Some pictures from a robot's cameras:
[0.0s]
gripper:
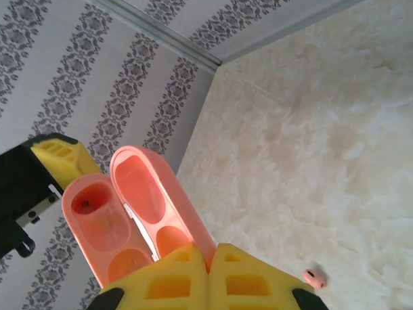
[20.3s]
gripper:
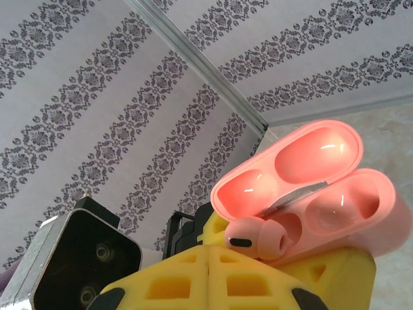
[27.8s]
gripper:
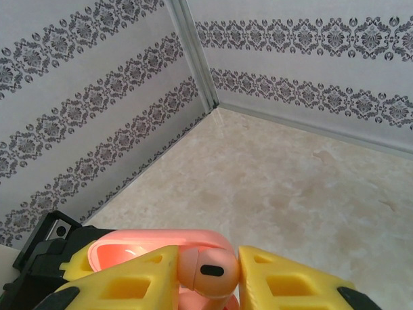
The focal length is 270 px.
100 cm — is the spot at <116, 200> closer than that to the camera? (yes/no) Yes.
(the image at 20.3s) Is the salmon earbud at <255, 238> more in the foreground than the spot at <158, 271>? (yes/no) No.
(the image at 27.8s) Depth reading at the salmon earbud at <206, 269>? It's 8.1 cm away.
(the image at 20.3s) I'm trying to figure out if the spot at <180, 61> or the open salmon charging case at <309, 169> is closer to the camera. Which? That would be the open salmon charging case at <309, 169>.
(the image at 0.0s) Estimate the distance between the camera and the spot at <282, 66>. Around 48.4 cm.
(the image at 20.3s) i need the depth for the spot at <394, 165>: It's roughly 46.3 cm from the lens.
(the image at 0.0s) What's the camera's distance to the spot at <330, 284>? It's 26.5 cm away.
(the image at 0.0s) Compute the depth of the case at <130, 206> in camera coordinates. Estimated at 9.7 cm.
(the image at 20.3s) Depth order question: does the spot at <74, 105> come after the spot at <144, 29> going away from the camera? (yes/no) No.
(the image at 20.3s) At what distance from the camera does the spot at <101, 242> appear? It's about 11.1 cm away.
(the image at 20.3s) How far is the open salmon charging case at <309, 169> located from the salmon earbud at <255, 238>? Close to 3.2 cm.
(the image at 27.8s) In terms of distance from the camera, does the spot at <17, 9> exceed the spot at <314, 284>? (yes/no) Yes.
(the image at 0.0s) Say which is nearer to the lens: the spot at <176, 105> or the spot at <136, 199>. The closer one is the spot at <136, 199>.
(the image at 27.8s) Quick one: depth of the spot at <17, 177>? That's 56.6 cm.
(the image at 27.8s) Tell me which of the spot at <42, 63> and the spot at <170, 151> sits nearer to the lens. Closer: the spot at <42, 63>
